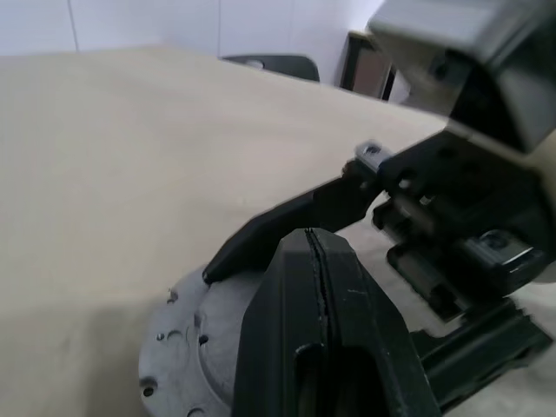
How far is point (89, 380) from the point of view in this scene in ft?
0.429

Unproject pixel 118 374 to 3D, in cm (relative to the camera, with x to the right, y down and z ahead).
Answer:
(-6.3, 6.5, 13.4)

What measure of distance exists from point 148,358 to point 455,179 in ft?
0.395

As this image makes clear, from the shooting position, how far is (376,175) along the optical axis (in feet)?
0.443

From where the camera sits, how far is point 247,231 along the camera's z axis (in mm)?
140

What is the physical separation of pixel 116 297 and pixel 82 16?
610 mm

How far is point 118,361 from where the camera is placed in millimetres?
138

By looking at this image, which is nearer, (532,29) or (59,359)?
(532,29)

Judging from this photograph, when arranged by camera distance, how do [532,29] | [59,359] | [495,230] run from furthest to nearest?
1. [59,359]
2. [495,230]
3. [532,29]

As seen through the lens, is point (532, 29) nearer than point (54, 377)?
Yes

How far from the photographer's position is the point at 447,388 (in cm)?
8.3

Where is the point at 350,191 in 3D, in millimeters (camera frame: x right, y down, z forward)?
(31, -8, 147)

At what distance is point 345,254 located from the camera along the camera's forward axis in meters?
0.078

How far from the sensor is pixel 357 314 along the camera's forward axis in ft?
0.204

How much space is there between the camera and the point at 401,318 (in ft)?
0.212

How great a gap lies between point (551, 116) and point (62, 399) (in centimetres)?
18.0

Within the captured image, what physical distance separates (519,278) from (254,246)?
0.293 feet
